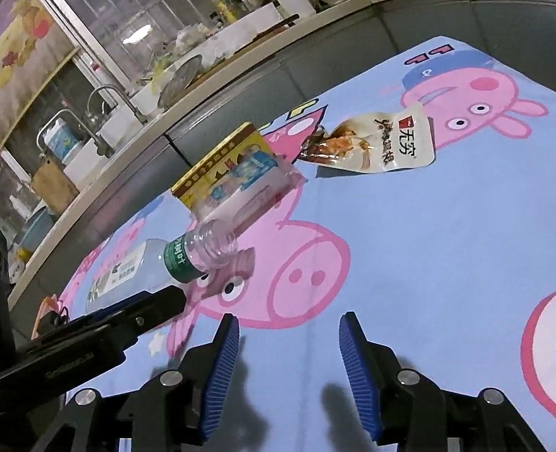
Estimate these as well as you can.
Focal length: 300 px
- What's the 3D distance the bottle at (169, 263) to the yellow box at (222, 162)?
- 14.2 cm.
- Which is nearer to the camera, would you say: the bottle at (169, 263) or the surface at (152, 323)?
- The surface at (152, 323).
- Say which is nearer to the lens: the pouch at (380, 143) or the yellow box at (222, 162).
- The pouch.
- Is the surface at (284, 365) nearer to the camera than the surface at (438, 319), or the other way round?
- The surface at (438, 319).
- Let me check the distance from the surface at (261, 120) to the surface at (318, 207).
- 65.7 cm.
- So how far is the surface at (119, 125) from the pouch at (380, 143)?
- 130.5 cm.
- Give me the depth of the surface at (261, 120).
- 83.2 cm.
